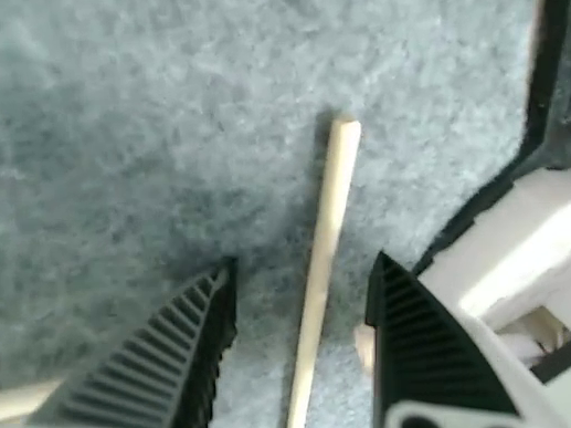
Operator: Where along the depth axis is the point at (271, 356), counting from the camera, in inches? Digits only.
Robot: 5.8
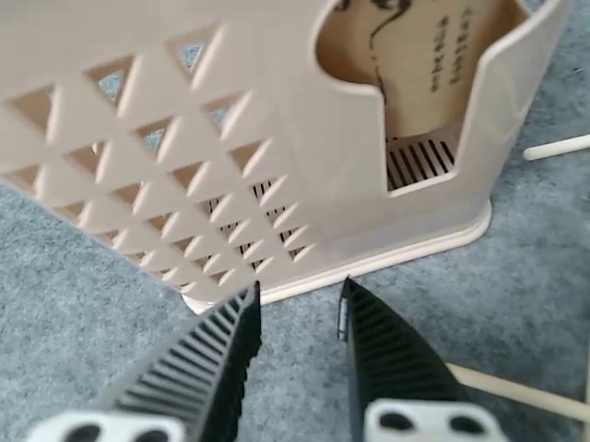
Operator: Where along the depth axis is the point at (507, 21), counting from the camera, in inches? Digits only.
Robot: 3.6
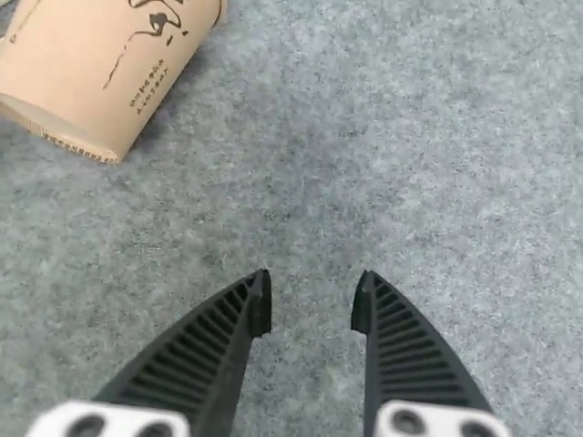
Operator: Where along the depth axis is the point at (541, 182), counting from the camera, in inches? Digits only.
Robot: 8.2
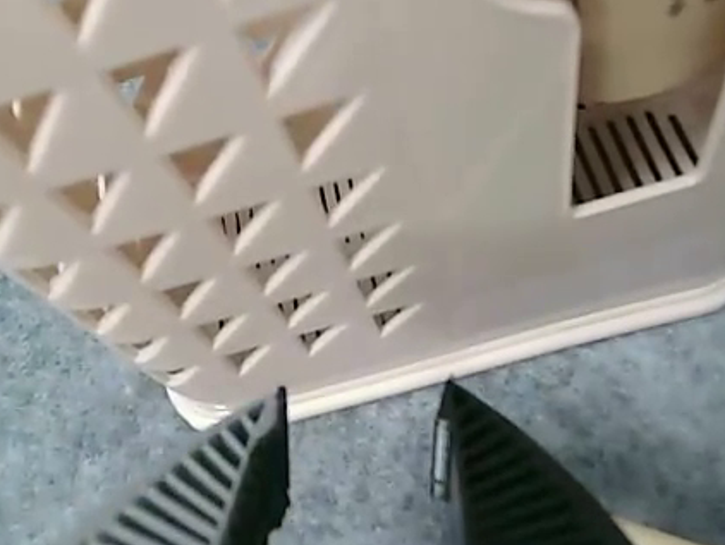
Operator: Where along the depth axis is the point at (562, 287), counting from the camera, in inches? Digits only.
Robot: 6.2
